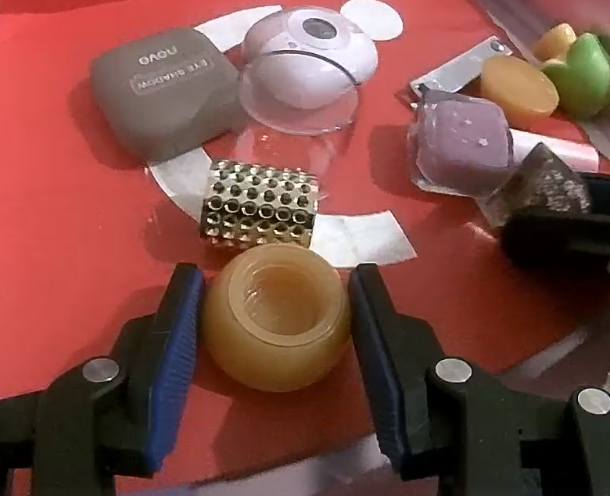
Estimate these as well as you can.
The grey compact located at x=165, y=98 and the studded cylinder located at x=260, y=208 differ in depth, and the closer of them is the studded cylinder.
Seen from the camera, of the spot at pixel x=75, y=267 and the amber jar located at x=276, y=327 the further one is the spot at pixel x=75, y=267.
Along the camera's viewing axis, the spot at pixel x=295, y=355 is 0.101 m out.
